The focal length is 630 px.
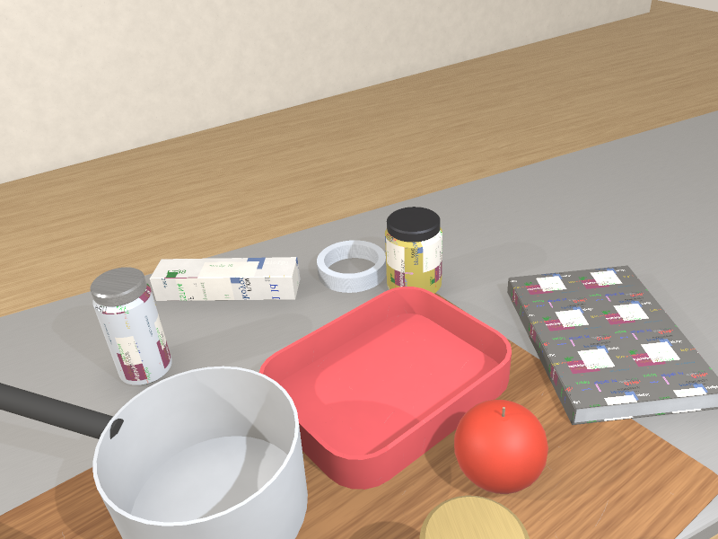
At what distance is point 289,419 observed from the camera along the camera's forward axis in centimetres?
57.8

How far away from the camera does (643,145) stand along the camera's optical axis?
46.65 inches

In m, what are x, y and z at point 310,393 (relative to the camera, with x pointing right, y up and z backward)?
(-0.054, -0.136, -0.694)

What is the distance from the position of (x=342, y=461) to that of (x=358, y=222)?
0.50 m

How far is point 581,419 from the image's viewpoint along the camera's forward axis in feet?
2.09

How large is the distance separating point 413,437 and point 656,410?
255 mm

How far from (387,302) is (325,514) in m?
0.28

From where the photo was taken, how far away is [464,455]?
21.83 inches

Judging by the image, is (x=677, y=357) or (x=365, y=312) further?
(x=365, y=312)

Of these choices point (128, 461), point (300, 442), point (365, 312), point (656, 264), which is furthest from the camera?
point (656, 264)

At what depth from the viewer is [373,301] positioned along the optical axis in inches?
30.03

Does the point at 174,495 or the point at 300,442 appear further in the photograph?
the point at 174,495

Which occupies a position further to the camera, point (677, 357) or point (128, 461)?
point (677, 357)

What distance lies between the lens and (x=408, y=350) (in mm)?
742

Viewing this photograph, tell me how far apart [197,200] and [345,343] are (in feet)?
6.86

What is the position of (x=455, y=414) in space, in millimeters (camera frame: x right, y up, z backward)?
(96, -144, -630)

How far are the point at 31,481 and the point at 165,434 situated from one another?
0.470ft

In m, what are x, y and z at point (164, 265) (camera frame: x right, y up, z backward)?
(-0.266, 0.006, -0.866)

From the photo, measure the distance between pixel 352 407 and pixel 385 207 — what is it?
0.45 m

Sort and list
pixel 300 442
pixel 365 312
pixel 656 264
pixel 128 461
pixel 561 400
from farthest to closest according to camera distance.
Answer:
1. pixel 656 264
2. pixel 365 312
3. pixel 561 400
4. pixel 128 461
5. pixel 300 442

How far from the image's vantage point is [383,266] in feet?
2.83

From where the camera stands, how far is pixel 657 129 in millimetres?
1243

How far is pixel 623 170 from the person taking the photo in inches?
43.57
